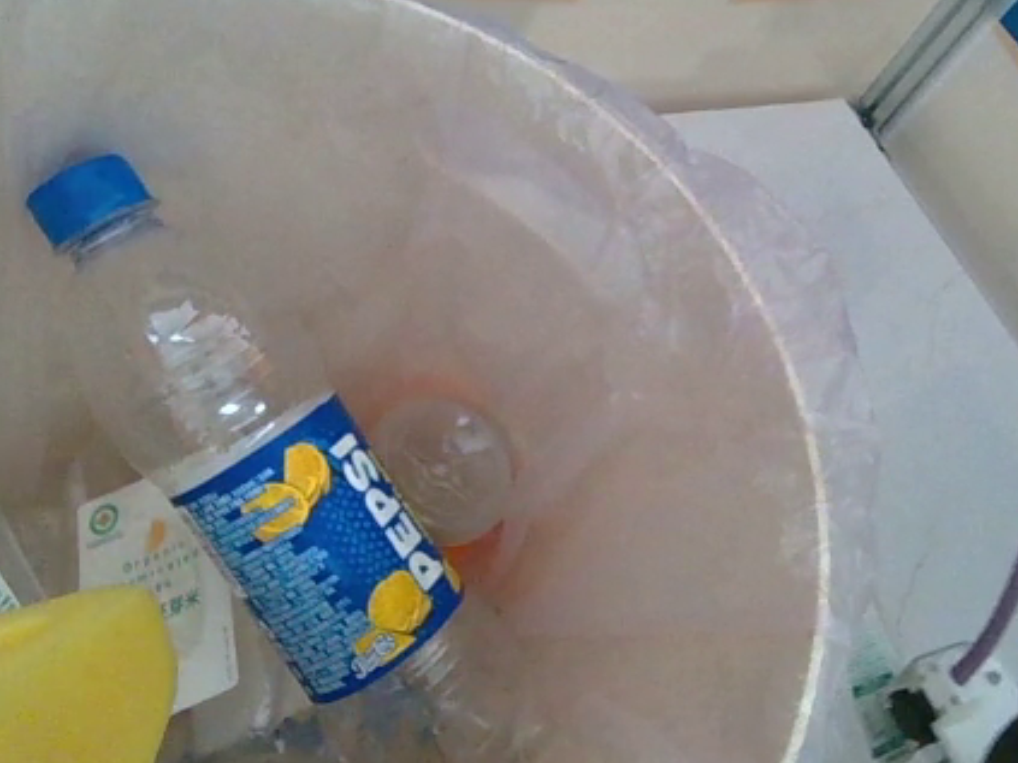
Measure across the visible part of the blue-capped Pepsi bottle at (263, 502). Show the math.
Physical size ≈ 5.3 cm
Opposite edges: (207, 542), (362, 433)
Size in the image = √((362 - 207)² + (542 - 433)²) = 189 px
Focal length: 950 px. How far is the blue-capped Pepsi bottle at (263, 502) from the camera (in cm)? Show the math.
Distance = focal length × physical size / size in the image = 950 × 5.3 / 189 = 26.6 cm
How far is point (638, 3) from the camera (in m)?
0.651
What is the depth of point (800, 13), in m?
0.749
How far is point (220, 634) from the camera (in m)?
0.308
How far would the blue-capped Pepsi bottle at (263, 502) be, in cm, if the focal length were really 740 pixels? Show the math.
Distance = focal length × physical size / size in the image = 740 × 5.3 / 189 = 20.8 cm
